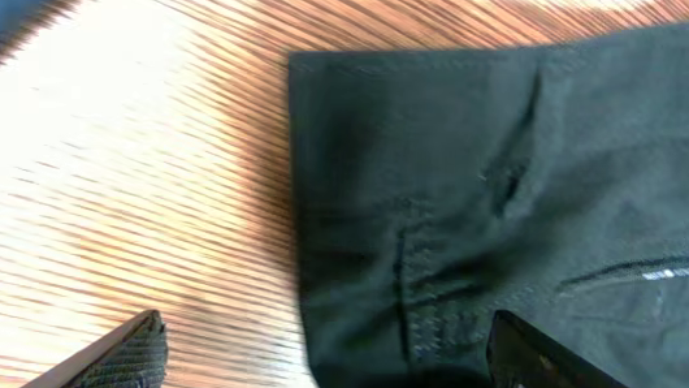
**Question:** Tell me the distance from the camera to the spot at 555,68. A rough figure will do. Say it as you would aloud.
**Answer:** Twelve centimetres

**Question:** The spot at 8,367 is how far from the camera? A rough figure will do. Say it as you would aloud.
**Answer:** Eleven centimetres

**Question:** At what distance from the camera does the spot at 30,258 appear? A rough figure will do. Say it as you would aloud.
**Answer:** Ten centimetres

**Question:** If I'm looking through this camera, how far away is the spot at 252,128? A rough figure will do. Say it as you would aloud.
**Answer:** Eleven centimetres

**Question:** need distance the spot at 507,98 to the spot at 555,68
A rough figure will do. Say it as you would aloud.
**Answer:** Two centimetres

**Question:** Estimate depth: the spot at 274,41. A rough figure will do. Say it as you would aloud.
**Answer:** Ten centimetres

**Question:** Please tell me the depth of the spot at 222,337 as seen from the camera. A rough figure will do. Say it as you would aloud.
**Answer:** Thirteen centimetres

